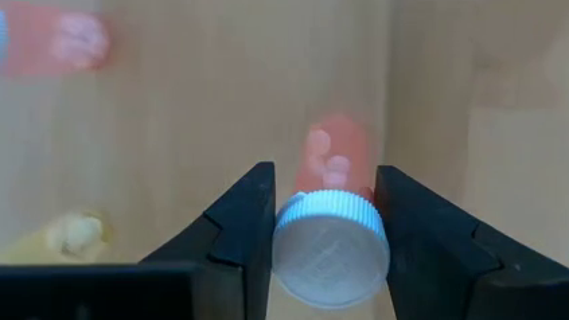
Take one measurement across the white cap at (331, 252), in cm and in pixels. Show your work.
True span ≈ 2.4 cm
Edges: (331, 190), (331, 308)
Span in the image = 308 − 190 = 118 px
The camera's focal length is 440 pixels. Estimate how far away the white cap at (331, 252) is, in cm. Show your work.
Depth = focal length × true span ÷ span in the image = 440 × 2.4 ÷ 118 = 8.9 cm
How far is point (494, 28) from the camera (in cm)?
19.6
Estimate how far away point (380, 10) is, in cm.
20.0
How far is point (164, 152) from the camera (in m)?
0.201
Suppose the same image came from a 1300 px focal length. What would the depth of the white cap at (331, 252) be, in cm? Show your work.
Depth = focal length × true span ÷ span in the image = 1300 × 2.4 ÷ 118 = 26.4 cm
